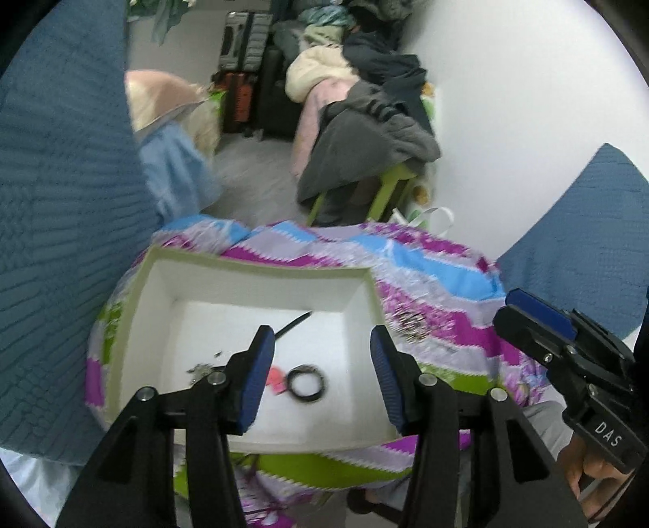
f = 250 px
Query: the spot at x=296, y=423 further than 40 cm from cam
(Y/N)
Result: N.
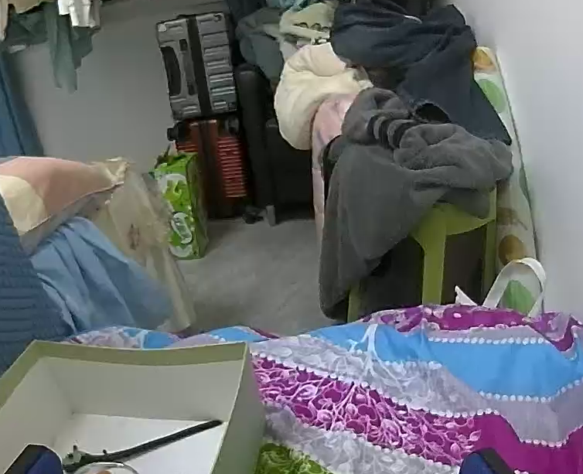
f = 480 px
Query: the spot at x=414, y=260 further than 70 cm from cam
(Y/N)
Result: Y.
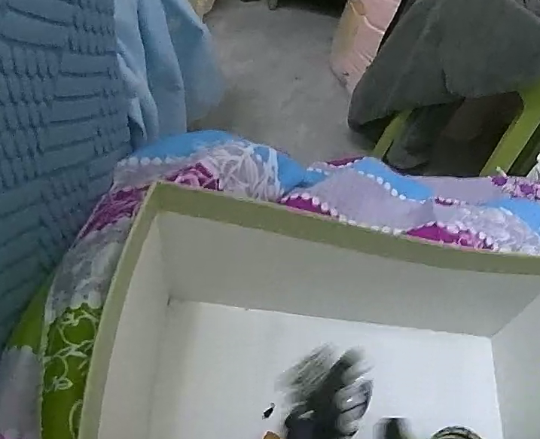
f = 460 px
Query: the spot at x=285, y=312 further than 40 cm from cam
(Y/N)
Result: N.
